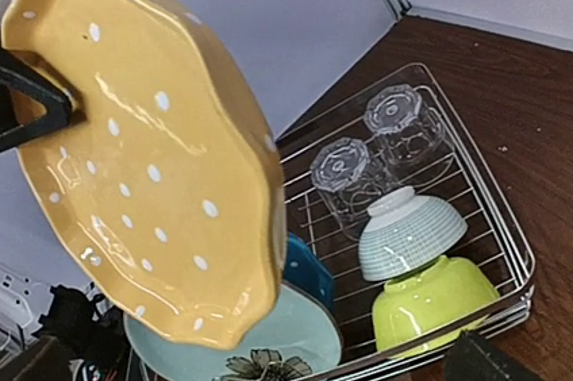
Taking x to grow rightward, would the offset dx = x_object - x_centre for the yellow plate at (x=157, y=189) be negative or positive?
negative
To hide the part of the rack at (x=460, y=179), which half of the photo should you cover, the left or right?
right
